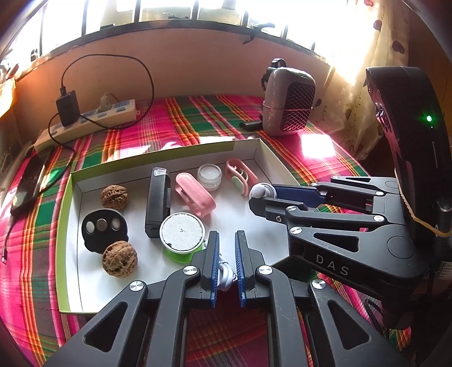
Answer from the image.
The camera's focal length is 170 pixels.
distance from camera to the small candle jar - 18.4 centimeters.
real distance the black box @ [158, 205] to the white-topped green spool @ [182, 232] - 3.6 centimeters.
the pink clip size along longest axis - 5.0 centimeters.
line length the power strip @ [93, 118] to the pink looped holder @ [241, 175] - 30.6 centimeters.
